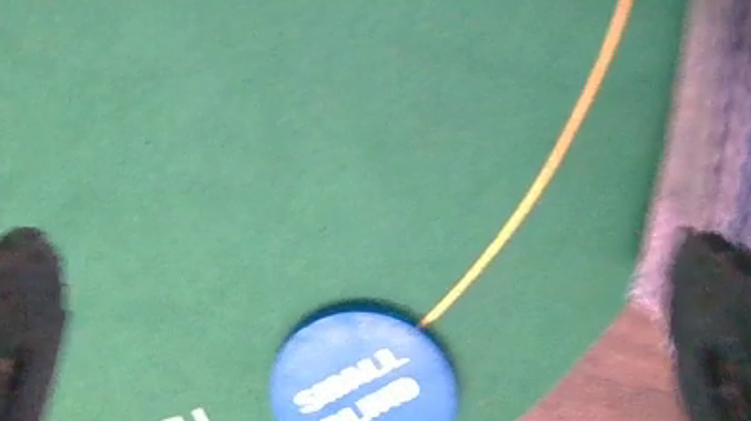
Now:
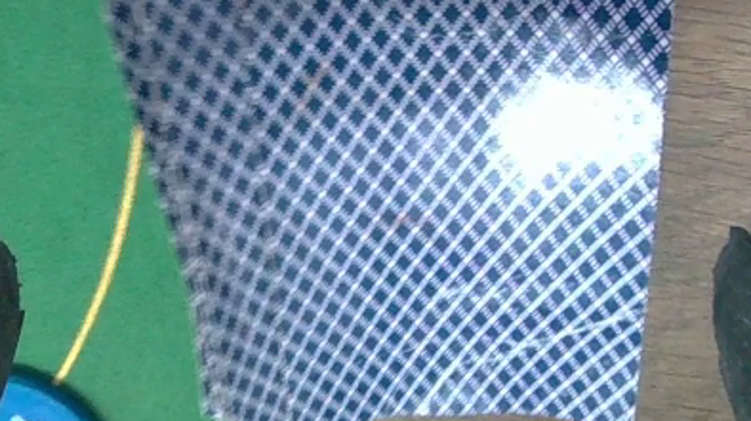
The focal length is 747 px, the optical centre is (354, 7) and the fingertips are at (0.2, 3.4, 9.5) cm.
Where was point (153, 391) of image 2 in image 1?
[511, 345]
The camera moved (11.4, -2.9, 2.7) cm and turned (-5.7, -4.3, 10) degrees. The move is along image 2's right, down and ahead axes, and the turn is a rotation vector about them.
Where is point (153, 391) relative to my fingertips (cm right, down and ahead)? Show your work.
Match in image 1: (511, 345)
Lens distortion: small
Corrected for the turn = (511, 345) rotated by (5.7, 4.3, -10) degrees = (613, 229)
Shift in x = 613 − 153 = 460 px
Pixels from centre = 613 − 354 = 259 px
Depth = (focal length × move right − pixels from centre × move ahead) / shift = (747 × 11.4 − 259 × 2.7) / 460 = (8515.8 − 699.3) / 460 = 7816.5 / 460 = 17.0 cm
Right of the camera = (x − centre x) × depth / focal length = (153 − 354) × 17.0 / 747 = -4.6 cm
Down from the camera = (y − centre y) × depth / focal length = (391 − 7) × 17.0 / 747 = 8.7 cm
From the fingertips = (right, down, depth) − fingertips = (-4.6, 8.7, 17.0) − (0.2, 3.4, 9.5) = (-4.8, 5.3, 7.5) cm
Would the fingertips close on that exact spot? no
